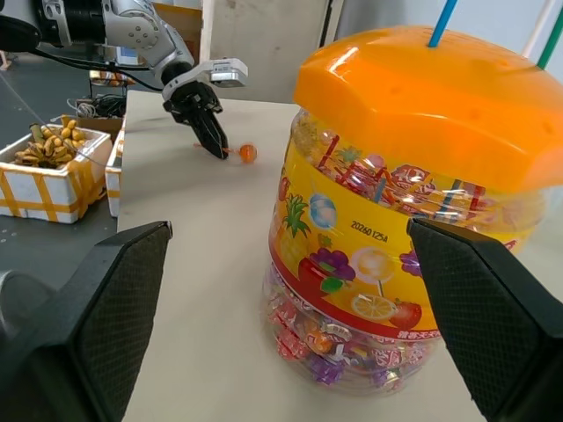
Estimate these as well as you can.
distance camera the surface at <376, 387>
Answer in cm. about 21.8 centimeters
Please identify which of the surface at <289, 286> and the surface at <320, 258> is nearest the camera. the surface at <320, 258>
Depth reading at the surface at <25, 169> (cm)? about 119.3 centimeters
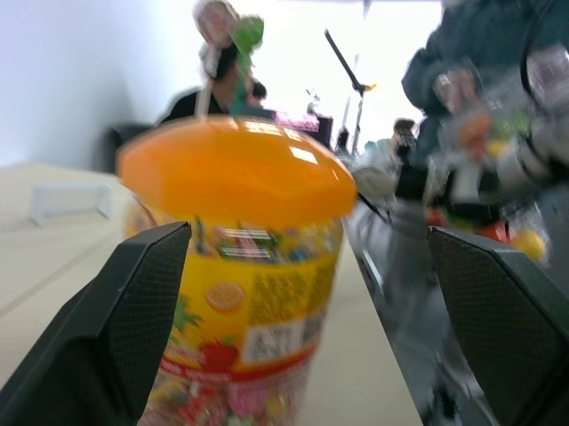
distance camera the surface at <302, 347>
Answer in cm. about 19.8 centimeters
Please identify which of the surface at <440, 246> and the surface at <258, 354> is nearest the camera. the surface at <440, 246>
Depth reading at the surface at <464, 177> (cm)? about 40.1 centimeters
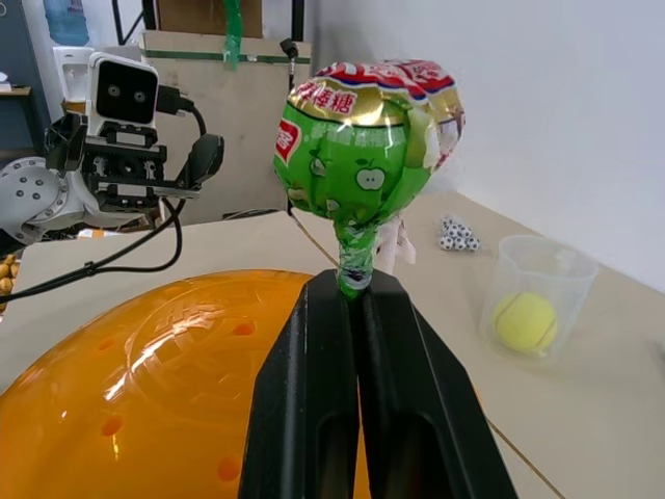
distance camera the surface at <144, 107>
Answer in cm. about 29.3 centimeters
Please identify which of the surface at <152, 124> and the surface at <297, 148> is nearest the camera. the surface at <297, 148>
Depth reading at the surface at <406, 168> (cm)? about 7.1 centimeters
